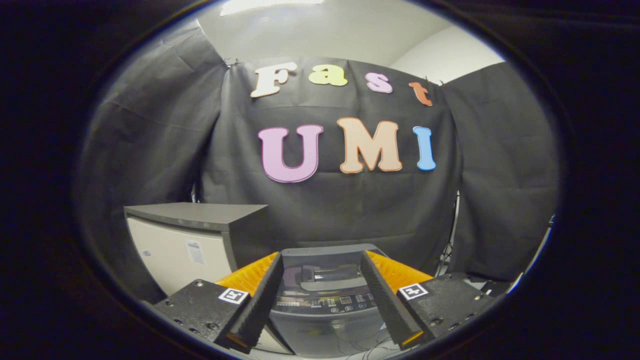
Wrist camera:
Judging by depth only, is pixel x=408, y=238 nearer to the viewer than the washing machine at x=322, y=300? (Y/N)
N
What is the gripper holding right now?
Nothing, it is empty
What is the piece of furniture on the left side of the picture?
A low cabinet with a dark top
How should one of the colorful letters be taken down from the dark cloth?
Grip its edges and pull gently
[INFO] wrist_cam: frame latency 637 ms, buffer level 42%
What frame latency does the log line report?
637 ms
